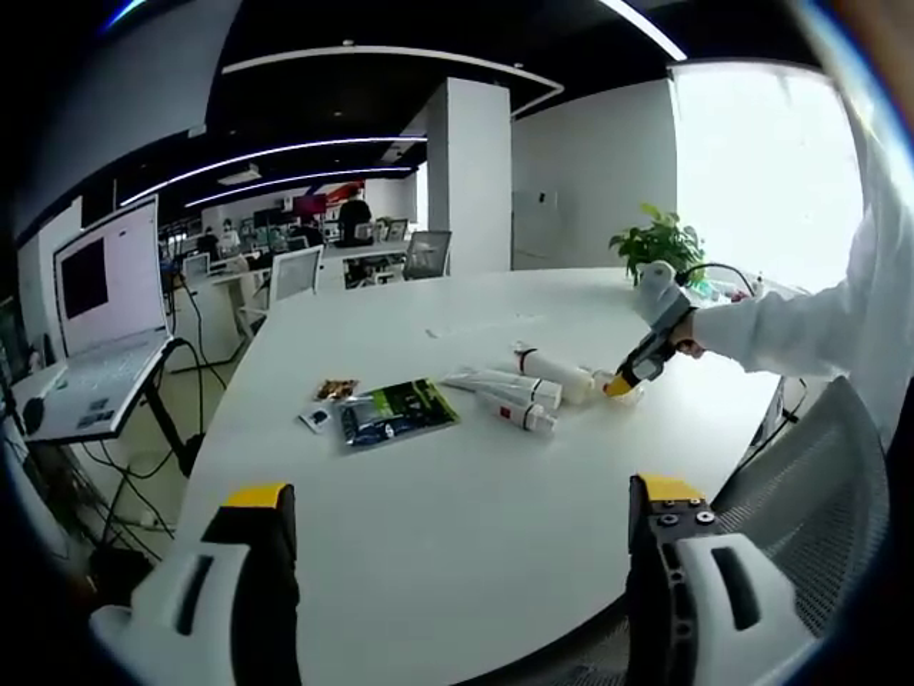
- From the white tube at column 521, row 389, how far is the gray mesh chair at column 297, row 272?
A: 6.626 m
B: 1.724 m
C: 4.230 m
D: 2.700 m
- B: 1.724 m
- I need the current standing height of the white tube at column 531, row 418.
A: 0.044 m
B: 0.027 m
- B: 0.027 m
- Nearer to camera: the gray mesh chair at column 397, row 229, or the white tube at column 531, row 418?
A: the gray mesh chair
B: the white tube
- B: the white tube
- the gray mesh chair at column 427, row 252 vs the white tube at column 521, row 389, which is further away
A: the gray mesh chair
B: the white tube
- A: the gray mesh chair
